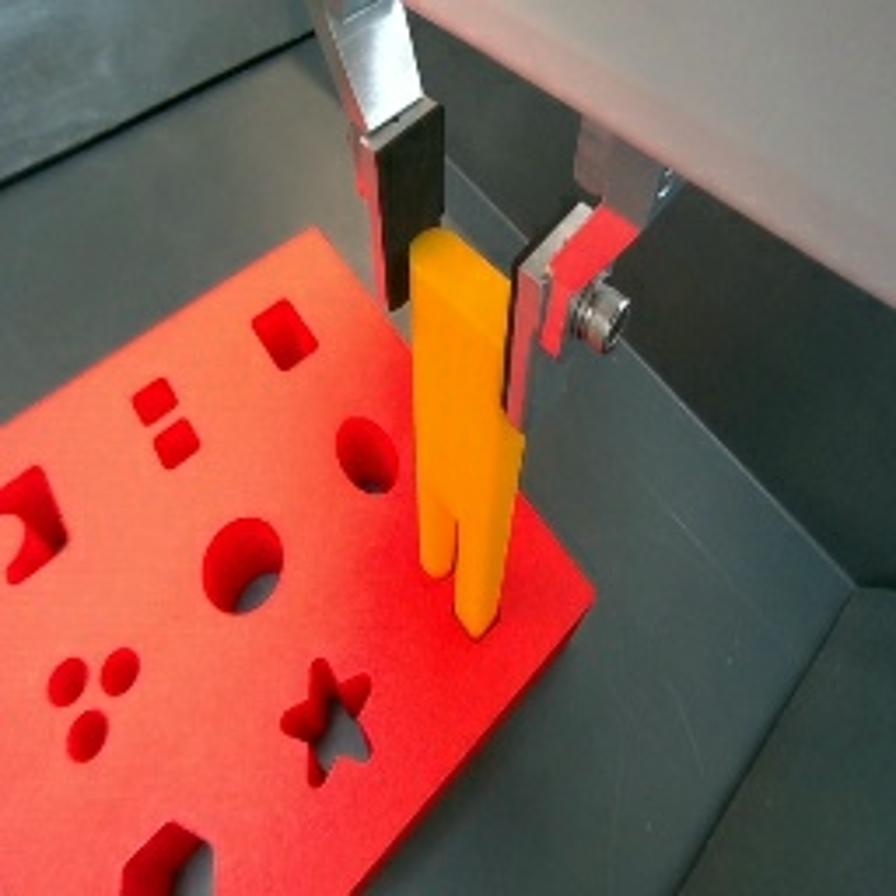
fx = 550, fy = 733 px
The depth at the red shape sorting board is 0.232 m.
